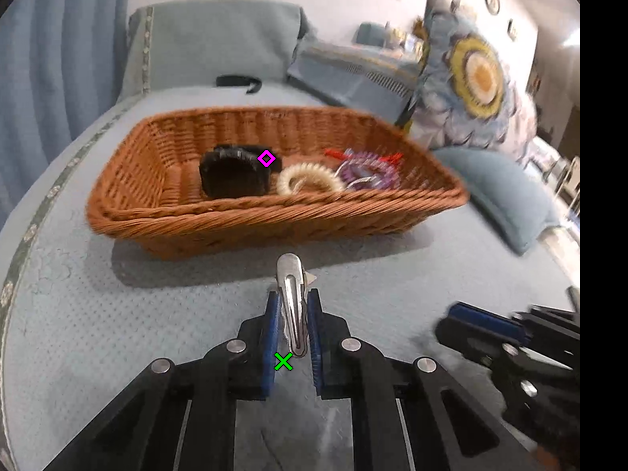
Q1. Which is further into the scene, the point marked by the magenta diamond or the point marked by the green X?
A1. the point marked by the magenta diamond

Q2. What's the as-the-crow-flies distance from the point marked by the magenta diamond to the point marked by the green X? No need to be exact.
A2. 136 millimetres

